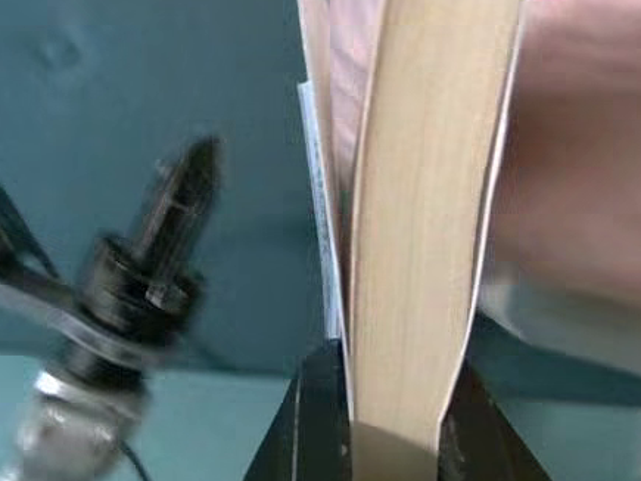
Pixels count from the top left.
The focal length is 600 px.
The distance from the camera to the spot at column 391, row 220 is 0.072 m.
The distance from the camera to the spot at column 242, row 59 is 0.502 m.
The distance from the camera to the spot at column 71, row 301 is 0.289 m.
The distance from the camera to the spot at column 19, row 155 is 0.452 m.
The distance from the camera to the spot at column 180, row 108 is 0.488 m.
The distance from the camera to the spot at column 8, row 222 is 0.303 m.
